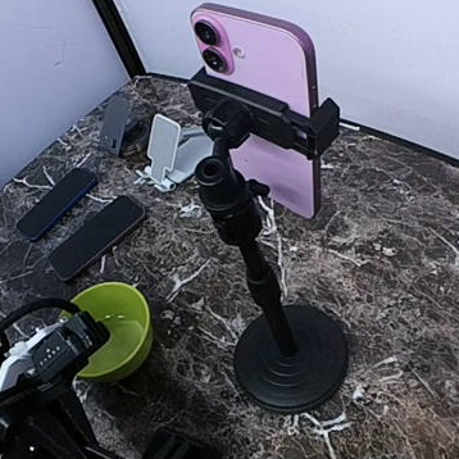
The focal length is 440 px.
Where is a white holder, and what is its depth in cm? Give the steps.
Position in the image: (169, 159)
Edge pixels: (164, 192), (184, 129)
Size in pixels = sqrt((184 - 164)^2 + (192 - 129)^2) = 66 px
True size: about 9.3 cm
Distance from the camera = focal length * true size / size in pixels = 440 * 9.3 / 66 = 62.0 cm
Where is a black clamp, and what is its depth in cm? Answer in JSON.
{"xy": [289, 130], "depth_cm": 21.1}
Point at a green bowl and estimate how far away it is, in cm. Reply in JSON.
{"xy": [116, 305], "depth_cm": 48.5}
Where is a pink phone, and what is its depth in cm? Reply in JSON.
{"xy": [260, 53], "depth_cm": 19.1}
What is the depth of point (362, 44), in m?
0.483
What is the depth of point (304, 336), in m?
0.402
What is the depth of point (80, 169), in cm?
72.4
